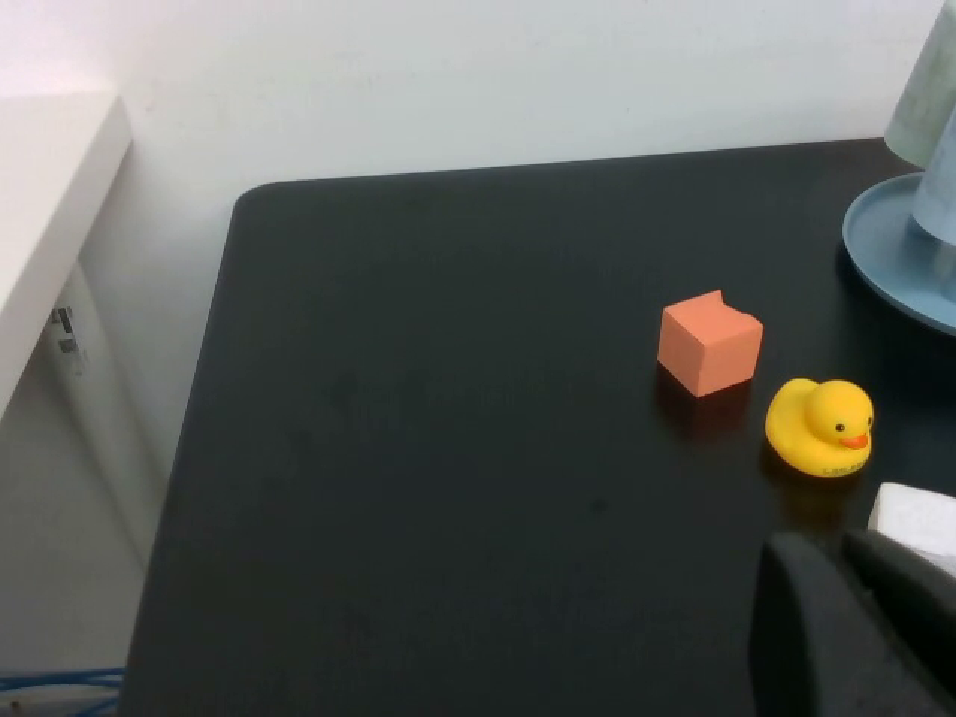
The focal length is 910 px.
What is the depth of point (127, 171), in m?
0.687
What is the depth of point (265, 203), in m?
0.671
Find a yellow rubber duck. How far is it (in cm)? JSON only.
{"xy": [817, 421], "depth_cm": 45.3}
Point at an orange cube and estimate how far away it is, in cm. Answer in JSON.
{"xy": [708, 347], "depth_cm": 48.6}
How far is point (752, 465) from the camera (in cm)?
46.0
